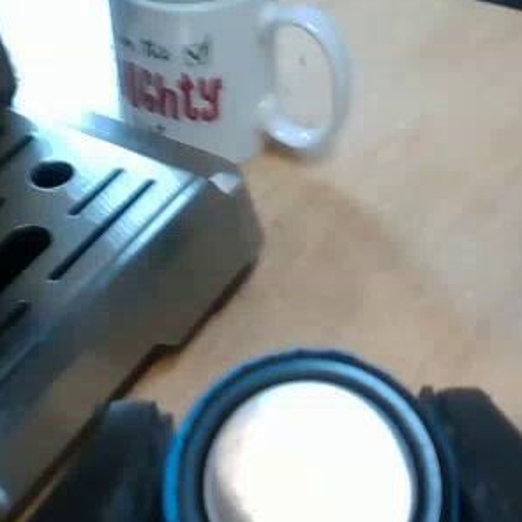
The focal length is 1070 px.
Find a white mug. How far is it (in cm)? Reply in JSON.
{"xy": [198, 14], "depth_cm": 46.7}
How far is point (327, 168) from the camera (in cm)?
53.0
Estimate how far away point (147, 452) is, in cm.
10.5
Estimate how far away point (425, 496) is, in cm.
9.0
